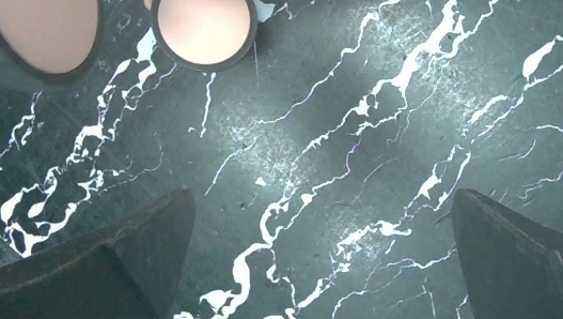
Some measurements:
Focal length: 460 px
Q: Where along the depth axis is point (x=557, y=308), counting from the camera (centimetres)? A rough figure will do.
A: 8 centimetres
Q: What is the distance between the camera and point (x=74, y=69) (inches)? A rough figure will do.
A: 5 inches
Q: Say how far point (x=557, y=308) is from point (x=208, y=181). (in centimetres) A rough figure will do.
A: 26 centimetres
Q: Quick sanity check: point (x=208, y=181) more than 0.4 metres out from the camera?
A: No
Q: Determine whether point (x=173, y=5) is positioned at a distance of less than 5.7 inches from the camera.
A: No
